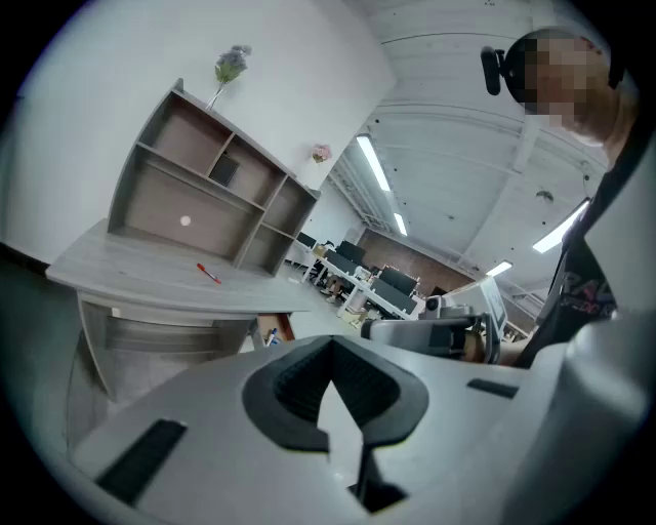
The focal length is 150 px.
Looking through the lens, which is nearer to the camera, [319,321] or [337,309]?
[319,321]

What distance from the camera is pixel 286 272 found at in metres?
3.151

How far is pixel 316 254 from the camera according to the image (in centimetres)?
295.3

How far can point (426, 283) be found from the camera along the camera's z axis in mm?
3925

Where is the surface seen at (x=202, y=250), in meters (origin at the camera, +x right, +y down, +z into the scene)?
(-0.566, -0.070, 0.569)

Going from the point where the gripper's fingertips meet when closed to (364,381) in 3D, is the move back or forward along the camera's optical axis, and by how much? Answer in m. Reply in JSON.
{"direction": "back", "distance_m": 0.038}

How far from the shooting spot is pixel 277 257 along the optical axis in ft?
2.752

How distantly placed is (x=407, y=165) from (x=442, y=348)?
2.666 meters

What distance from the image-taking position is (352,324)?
245.1 cm

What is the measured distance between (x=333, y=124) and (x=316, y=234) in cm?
335.6

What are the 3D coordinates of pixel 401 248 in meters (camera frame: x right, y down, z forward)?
(2.157, -0.538, 4.413)

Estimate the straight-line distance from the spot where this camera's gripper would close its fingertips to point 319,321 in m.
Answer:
2.031

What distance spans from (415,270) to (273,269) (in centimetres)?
431.6

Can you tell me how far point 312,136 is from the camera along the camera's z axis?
69.3 centimetres

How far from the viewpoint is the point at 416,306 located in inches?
72.90

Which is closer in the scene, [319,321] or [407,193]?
[319,321]

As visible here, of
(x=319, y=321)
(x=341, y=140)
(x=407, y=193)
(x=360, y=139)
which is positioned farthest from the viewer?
(x=407, y=193)

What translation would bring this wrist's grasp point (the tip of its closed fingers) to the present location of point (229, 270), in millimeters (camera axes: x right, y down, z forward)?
(-437, -37, 479)

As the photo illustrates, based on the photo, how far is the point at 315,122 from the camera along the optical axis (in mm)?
659

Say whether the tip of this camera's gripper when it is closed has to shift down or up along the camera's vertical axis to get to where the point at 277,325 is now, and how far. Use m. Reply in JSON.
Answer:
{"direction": "down", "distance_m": 0.209}

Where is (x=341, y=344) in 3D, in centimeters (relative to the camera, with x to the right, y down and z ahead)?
(0.8, 5.0, 9.3)

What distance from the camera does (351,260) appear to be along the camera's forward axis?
262.1 centimetres

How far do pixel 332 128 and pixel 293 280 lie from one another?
2.571 metres

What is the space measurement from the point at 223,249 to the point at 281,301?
1.275 feet

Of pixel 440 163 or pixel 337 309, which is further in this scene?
pixel 337 309

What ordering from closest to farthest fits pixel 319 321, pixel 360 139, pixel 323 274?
pixel 360 139, pixel 319 321, pixel 323 274

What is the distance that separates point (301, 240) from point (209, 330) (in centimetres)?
295.3
